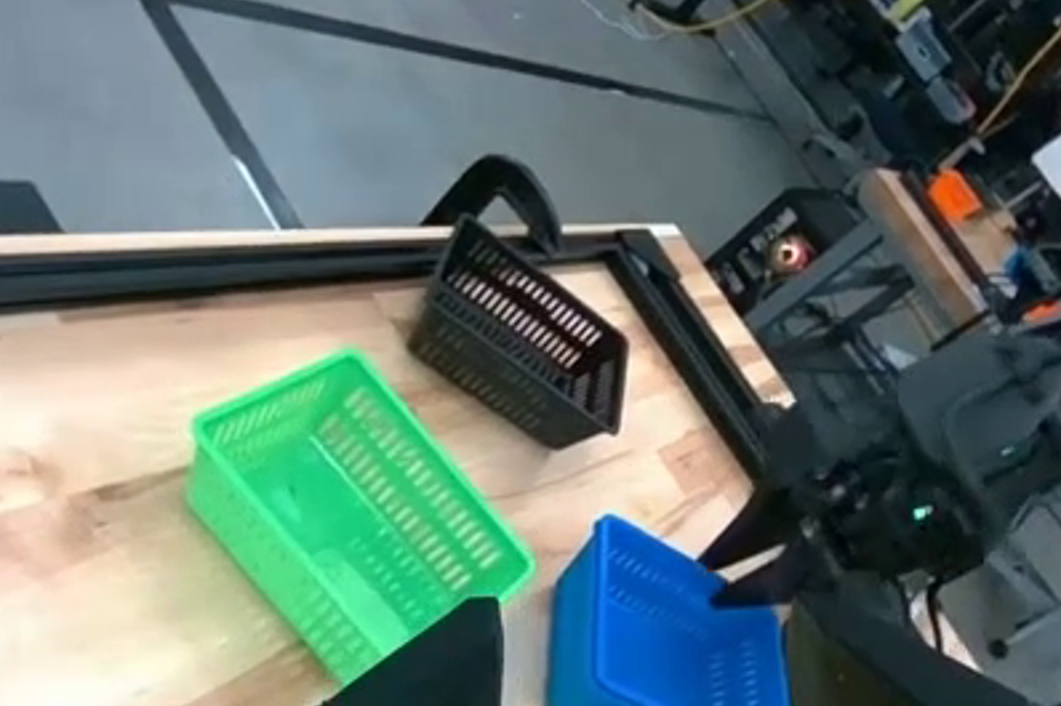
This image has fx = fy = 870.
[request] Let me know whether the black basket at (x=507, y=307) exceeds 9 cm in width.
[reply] yes
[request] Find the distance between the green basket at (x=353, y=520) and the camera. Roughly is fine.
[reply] Its depth is about 47 cm.
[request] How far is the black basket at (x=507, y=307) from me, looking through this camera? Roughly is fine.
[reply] Roughly 64 cm.
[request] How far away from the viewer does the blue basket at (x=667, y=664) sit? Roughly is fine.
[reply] About 56 cm from the camera.
